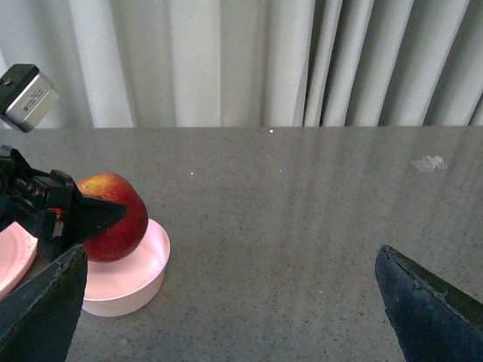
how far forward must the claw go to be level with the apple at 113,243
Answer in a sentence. The approach depth from the fingertips to the apple at 113,243 is about 18.0 cm.
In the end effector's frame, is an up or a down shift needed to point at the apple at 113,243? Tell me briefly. Move the gripper down.
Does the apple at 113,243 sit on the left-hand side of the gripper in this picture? yes
